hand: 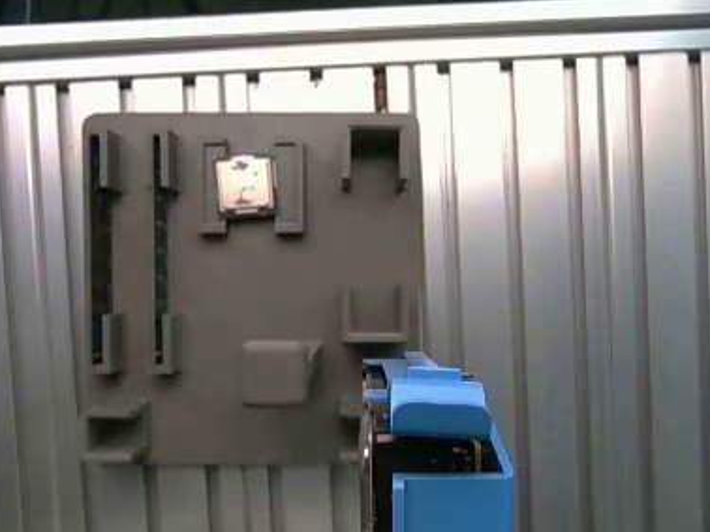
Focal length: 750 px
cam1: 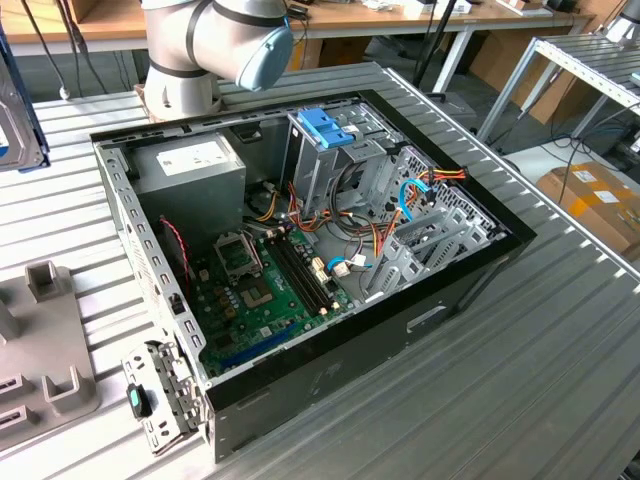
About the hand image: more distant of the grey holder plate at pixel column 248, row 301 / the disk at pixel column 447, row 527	the grey holder plate
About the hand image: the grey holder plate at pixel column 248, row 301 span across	20.1 cm
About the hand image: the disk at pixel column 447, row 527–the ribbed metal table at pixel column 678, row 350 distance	40.6 cm
